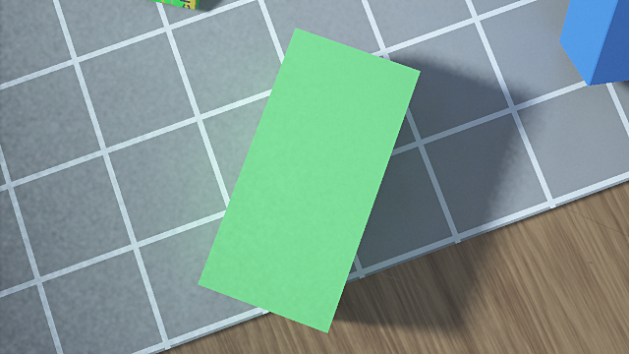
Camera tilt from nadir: 7°
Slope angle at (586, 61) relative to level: 90°
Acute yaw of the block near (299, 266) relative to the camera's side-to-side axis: 70°
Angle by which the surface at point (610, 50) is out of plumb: 35°
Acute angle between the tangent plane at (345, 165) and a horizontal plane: 0°
